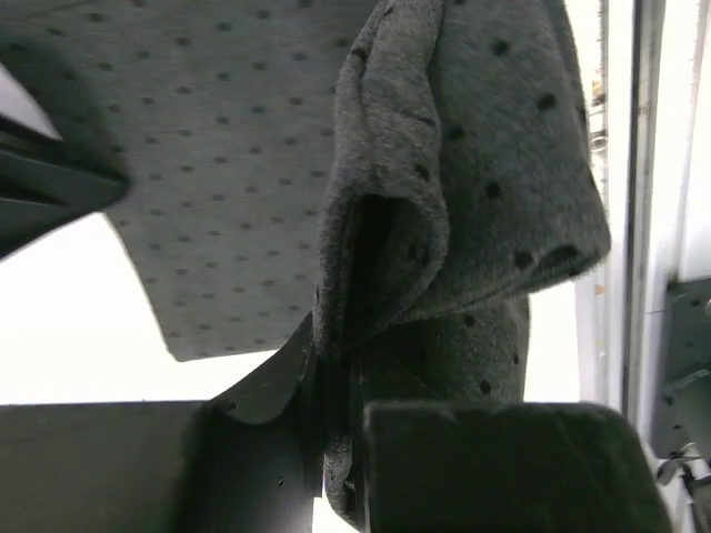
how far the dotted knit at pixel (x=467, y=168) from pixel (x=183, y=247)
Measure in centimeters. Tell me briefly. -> Roughly 19.9 cm in a straight line.
